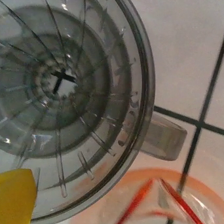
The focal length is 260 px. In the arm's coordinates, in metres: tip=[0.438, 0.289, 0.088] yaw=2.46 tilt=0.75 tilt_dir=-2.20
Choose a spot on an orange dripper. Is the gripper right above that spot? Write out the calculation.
Orange dripper: pixel (151, 210)
Going straight down, the gripper lands at: (142, 172)
Offset right in the image ~ 0.004 m
Offset up in the image ~ -0.022 m
Image right, in the arm's axes = (cos(yaw), sin(yaw)) = (cos(2.46), sin(2.46)) = (-0.777, 0.630)
Image up, in the arm's axes = (-sin(yaw), cos(yaw)) = (-0.630, -0.777)
Move = offset right * image right + offset up * image up = 0.004 * (-0.777, 0.630) + (-0.022) * (-0.630, -0.777) = (0.011, 0.020) m
New position = tip + move = (0.438, 0.289) + (0.011, 0.020) = (0.449, 0.309) m
Length of the move = sqrt(0.011**2 + 0.020**2) = 0.023 m
Lined up (within 0.02 m)? 0.023 >= 0.02, so no
